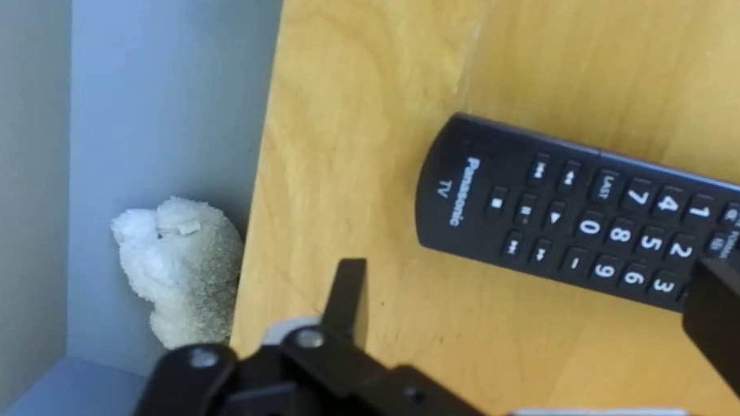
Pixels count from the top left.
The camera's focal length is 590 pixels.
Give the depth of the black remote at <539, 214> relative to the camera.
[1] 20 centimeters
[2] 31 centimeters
[1]
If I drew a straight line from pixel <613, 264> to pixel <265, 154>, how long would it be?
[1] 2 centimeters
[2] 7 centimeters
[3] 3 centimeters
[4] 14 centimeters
[4]
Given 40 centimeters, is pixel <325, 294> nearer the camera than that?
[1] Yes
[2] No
[1]
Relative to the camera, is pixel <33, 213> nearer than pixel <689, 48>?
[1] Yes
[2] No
[2]
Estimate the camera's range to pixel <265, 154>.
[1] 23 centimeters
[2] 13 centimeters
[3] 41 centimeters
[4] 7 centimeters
[1]
